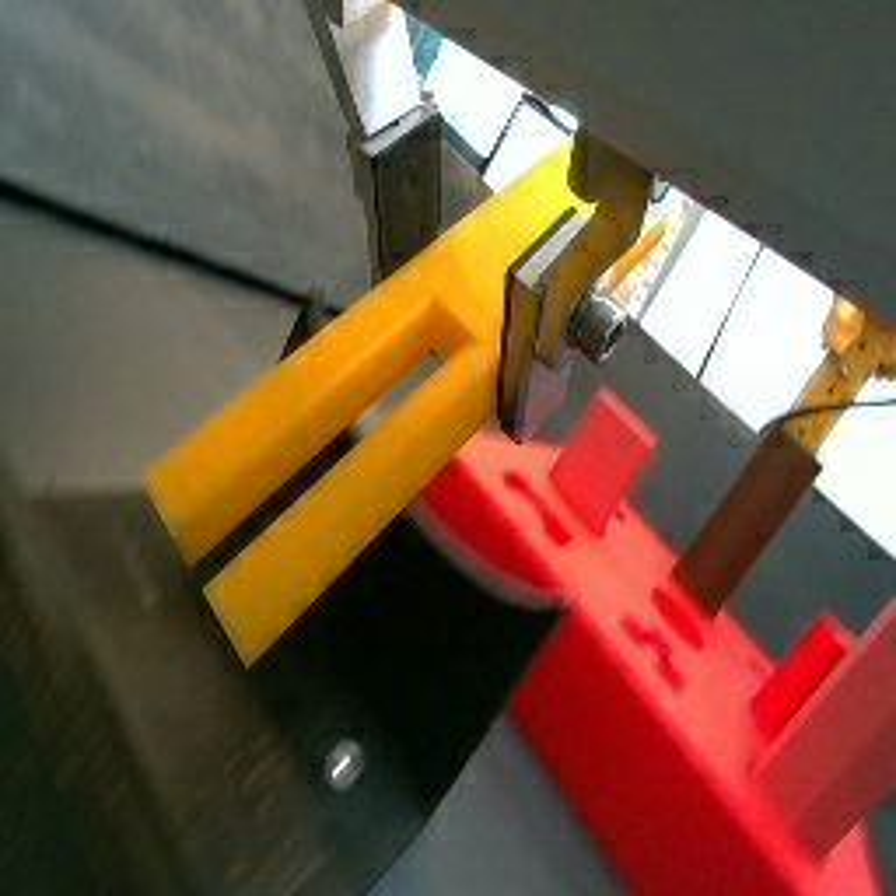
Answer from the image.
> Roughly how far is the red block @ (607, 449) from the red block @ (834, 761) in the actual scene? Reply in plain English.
15.6 centimetres or so.
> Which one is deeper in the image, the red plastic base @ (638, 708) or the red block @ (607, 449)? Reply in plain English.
It's the red block.
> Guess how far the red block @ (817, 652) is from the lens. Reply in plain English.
Depth: 26.5 centimetres.
